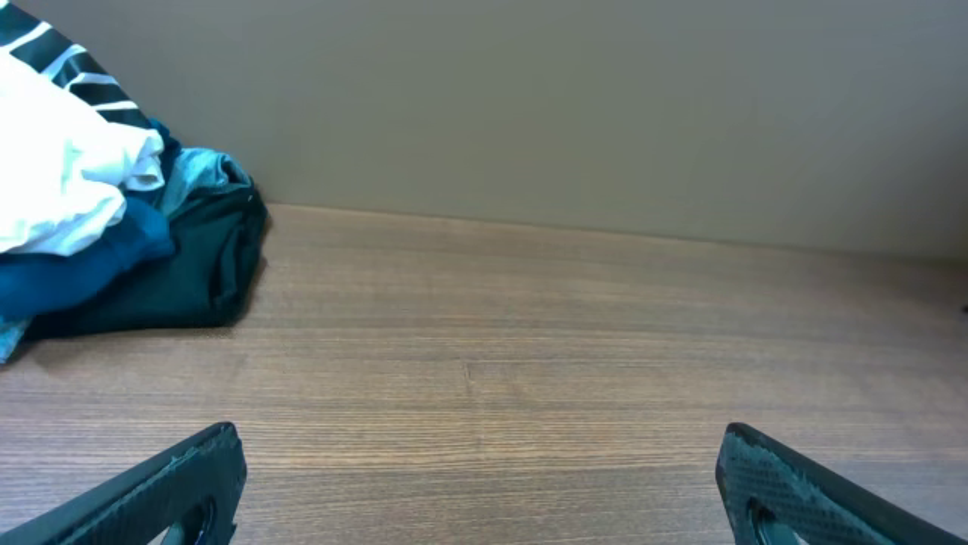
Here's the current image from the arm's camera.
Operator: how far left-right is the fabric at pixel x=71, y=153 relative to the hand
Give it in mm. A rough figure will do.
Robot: Close to 292 millimeters left.
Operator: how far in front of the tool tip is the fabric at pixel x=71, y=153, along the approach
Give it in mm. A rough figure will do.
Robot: About 274 millimeters.
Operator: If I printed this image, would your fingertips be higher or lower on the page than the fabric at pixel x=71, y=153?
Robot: The fingertips are lower in the image.
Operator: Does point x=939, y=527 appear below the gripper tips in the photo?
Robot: Yes.
